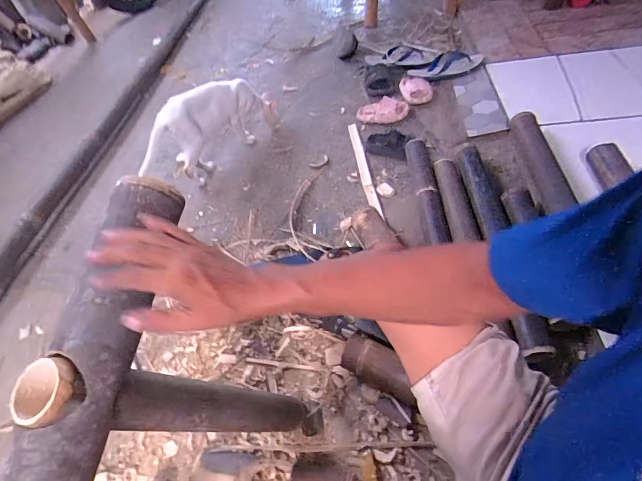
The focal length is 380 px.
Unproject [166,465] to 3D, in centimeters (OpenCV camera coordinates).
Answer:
(-29.0, 42.2, 70.8)

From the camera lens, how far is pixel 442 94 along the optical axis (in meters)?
1.307

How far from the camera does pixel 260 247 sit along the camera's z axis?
102.3 centimetres

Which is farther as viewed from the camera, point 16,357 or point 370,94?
point 370,94

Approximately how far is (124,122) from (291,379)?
1.265 m

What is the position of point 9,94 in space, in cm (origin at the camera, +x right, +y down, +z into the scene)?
(-143.1, -67.3, 173.4)

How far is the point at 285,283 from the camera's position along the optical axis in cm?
39.3

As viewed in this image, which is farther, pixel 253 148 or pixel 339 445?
pixel 253 148

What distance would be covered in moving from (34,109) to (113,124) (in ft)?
1.980

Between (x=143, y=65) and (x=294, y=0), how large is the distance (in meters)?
0.969

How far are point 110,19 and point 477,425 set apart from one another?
8.717 ft

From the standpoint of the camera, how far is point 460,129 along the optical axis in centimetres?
118.8

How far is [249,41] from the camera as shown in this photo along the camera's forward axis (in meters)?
1.861

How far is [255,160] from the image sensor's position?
4.172 feet

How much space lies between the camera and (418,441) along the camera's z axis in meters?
0.676

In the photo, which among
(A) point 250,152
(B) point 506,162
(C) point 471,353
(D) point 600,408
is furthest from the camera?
(A) point 250,152

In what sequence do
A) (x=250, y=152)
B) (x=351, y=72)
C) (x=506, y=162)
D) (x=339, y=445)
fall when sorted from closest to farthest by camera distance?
(x=339, y=445)
(x=506, y=162)
(x=250, y=152)
(x=351, y=72)

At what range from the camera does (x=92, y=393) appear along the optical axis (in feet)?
1.136

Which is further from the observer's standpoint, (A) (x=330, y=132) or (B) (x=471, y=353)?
(A) (x=330, y=132)

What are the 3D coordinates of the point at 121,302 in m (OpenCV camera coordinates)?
(-0.200, 0.062, 0.379)

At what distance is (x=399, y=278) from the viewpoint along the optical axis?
0.390 meters

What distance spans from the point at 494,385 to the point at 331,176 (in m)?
0.815

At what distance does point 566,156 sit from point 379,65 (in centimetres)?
75.6
